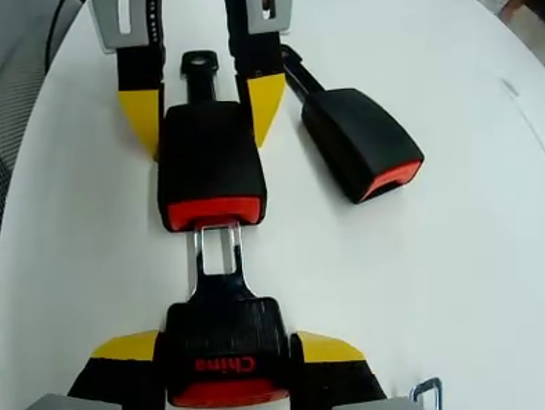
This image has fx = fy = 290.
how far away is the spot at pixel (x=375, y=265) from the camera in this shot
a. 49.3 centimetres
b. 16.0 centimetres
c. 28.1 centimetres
b

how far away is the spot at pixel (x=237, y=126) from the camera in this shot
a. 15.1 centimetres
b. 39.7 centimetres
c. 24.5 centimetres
a

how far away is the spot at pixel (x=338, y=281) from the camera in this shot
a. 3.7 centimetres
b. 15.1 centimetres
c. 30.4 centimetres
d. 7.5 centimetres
b

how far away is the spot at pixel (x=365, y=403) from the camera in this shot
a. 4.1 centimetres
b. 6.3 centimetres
b

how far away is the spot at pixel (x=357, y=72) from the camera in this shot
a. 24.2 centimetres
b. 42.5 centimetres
a

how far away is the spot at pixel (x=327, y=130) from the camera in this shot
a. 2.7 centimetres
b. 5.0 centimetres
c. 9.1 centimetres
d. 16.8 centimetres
d

